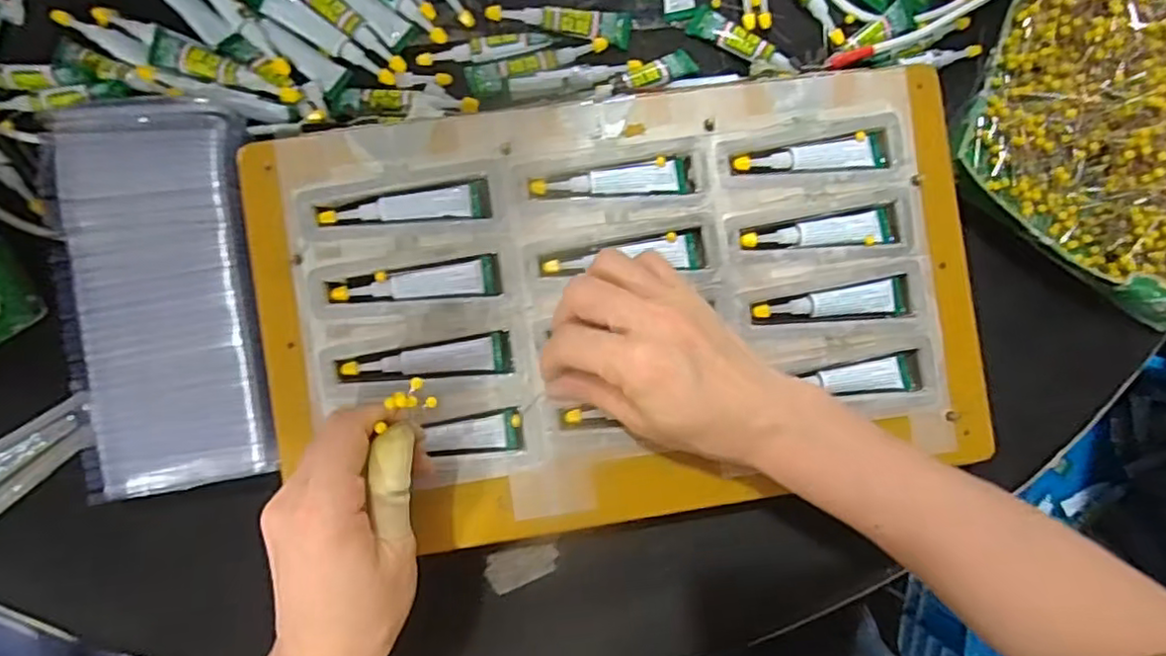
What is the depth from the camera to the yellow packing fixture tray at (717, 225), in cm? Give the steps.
Edges: (264, 358), (966, 253)
True size across the view ≈ 38.3 cm
Size in the image = √((966 - 264)² + (358 - 253)²) = 710 px
Focal length ≈ 640 px
Depth = focal length × true size / size in the image = 640 × 38.3 / 710 = 34.5 cm
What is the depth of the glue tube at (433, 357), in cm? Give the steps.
Edges: (339, 362), (510, 356)
True size across the view ≈ 9.0 cm
Size in the image = √((510 - 339)² + (362 - 356)²) = 171 px
Depth = focal length × true size / size in the image = 640 × 9.0 / 171 = 33.7 cm
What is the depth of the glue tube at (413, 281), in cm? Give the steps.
Edges: (327, 295), (498, 273)
True size across the view ≈ 9.2 cm
Size in the image = √((498 - 327)² + (295 - 273)²) = 172 px
Depth = focal length × true size / size in the image = 640 × 9.2 / 172 = 34.2 cm
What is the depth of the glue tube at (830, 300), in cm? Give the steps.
Edges: (752, 318), (904, 292)
True size across the view ≈ 8.6 cm
Size in the image = √((904 - 752)² + (318 - 292)²) = 154 px
Depth = focal length × true size / size in the image = 640 × 8.6 / 154 = 35.7 cm
